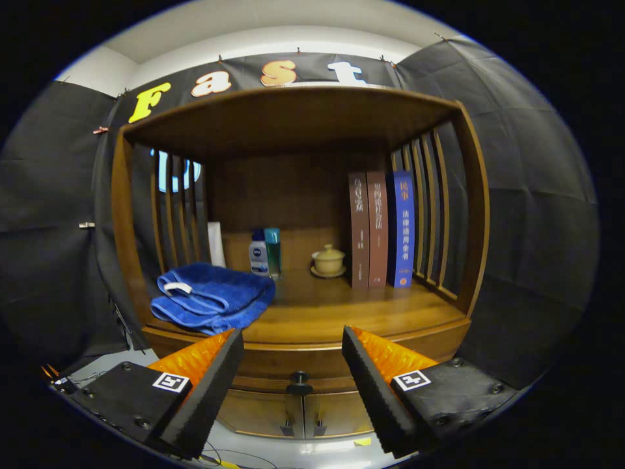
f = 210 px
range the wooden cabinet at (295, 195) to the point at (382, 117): 332 millimetres
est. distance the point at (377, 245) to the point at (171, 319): 407 millimetres
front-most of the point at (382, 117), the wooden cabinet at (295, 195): The point at (382, 117)
